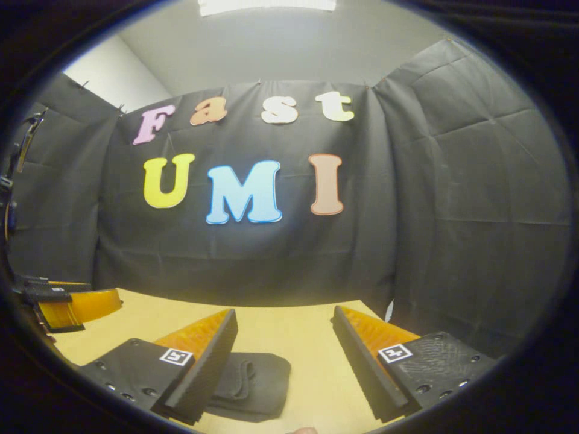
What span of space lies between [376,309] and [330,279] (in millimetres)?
349

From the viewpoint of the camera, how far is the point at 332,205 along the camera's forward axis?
873 mm

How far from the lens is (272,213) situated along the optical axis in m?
0.849

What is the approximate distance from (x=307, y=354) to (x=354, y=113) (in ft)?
4.068

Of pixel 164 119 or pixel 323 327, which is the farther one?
pixel 164 119

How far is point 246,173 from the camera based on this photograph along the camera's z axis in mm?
864

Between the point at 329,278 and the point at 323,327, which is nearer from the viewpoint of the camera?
the point at 323,327

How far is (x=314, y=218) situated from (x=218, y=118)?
2.678ft

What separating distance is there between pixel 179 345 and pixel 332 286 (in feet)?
2.869

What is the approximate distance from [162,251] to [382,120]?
1.455 m

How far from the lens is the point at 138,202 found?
0.820m

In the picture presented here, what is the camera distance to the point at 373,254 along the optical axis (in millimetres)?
853

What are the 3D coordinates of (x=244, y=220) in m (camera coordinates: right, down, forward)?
(-0.201, 0.016, 0.844)

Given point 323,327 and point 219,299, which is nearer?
point 323,327

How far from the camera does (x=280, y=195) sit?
0.858 meters

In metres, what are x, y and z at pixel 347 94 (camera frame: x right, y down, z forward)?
(0.363, -0.862, 0.924)

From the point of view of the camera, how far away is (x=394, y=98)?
77.4 cm

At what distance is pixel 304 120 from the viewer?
90.0cm

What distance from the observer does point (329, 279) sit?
852mm

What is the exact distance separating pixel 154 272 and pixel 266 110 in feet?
3.800

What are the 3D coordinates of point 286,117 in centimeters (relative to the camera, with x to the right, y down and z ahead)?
(-1.5, -60.1, 90.4)
